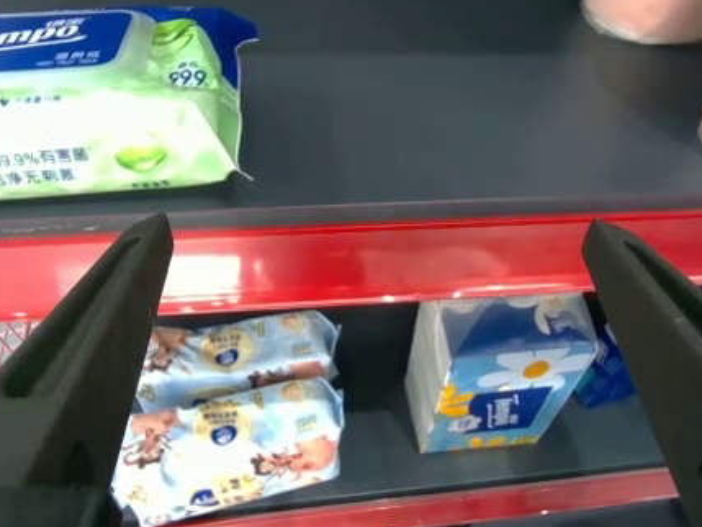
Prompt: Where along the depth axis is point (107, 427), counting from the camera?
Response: Approximately 0.092 m

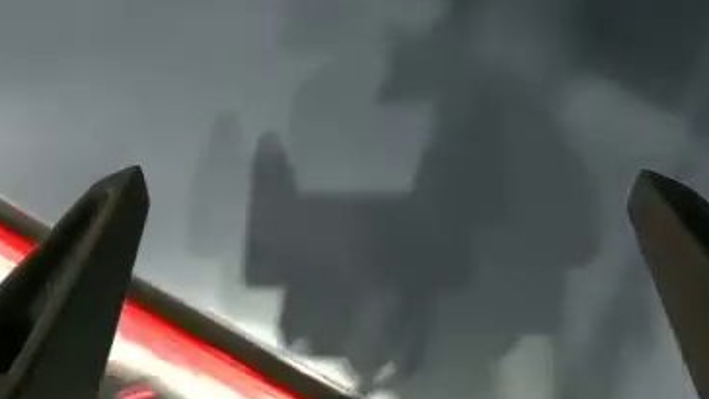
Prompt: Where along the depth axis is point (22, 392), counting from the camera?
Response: Approximately 0.072 m

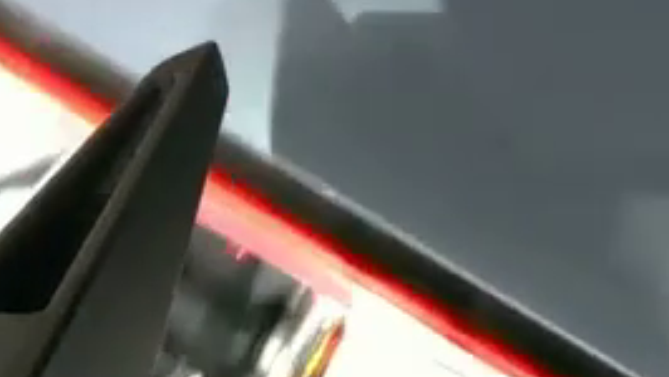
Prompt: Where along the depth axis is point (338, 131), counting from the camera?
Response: Approximately 0.180 m

